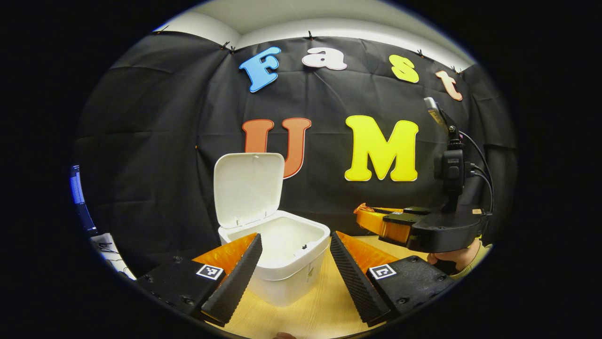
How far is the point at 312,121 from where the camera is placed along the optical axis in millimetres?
583

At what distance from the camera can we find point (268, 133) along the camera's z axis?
23.93 inches

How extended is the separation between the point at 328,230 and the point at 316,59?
824mm

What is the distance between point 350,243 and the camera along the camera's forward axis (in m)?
0.113

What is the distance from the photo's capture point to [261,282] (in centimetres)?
18.7

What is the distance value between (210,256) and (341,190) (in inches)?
21.49

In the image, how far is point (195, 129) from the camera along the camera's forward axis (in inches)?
22.79

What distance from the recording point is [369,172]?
0.546 metres

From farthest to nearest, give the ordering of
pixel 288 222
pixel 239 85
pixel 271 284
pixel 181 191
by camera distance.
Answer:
pixel 239 85 → pixel 181 191 → pixel 288 222 → pixel 271 284

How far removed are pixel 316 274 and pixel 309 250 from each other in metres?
0.158

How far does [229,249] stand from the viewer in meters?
0.099

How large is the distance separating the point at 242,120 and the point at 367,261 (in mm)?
711

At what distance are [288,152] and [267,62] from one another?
57.1 cm

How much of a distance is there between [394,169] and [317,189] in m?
0.335

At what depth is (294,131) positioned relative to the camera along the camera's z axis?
1.948 feet

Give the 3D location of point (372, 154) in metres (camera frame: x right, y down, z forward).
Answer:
(0.285, -0.078, 0.537)

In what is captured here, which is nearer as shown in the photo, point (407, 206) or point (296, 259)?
point (296, 259)

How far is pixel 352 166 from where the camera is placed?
1.828 ft

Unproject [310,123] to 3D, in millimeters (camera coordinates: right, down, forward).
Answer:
(42, -228, 584)

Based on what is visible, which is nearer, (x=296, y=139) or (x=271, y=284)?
(x=271, y=284)

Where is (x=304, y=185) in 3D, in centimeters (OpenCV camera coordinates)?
(1.6, 5.9, 59.9)

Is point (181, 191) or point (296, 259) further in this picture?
point (181, 191)

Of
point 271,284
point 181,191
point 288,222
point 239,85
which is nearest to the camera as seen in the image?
point 271,284
